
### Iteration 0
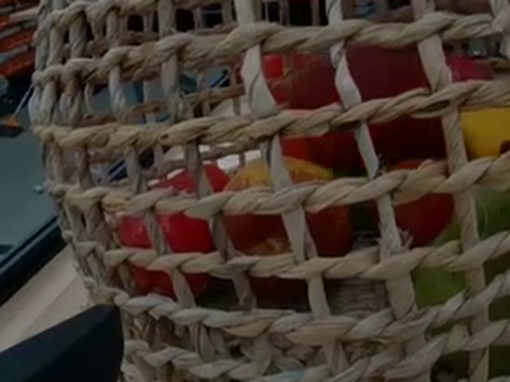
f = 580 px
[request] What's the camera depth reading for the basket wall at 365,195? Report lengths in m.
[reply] 0.172
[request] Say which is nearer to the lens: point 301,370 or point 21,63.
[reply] point 301,370

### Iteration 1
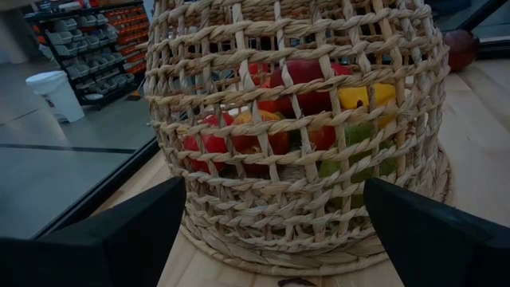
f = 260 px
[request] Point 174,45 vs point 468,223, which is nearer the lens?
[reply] point 468,223

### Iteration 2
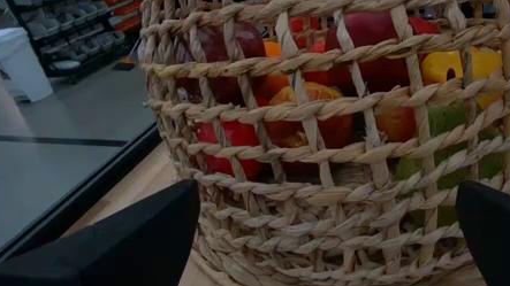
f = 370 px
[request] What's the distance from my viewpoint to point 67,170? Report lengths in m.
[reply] 2.657
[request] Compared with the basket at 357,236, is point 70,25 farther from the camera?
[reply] Yes
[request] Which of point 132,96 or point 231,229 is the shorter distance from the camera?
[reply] point 231,229
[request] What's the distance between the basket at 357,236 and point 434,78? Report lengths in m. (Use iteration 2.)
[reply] 0.091
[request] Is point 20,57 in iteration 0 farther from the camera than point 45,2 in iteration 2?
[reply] Yes
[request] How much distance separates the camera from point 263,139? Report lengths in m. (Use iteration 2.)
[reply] 0.194
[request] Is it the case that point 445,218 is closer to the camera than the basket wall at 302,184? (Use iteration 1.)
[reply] Yes
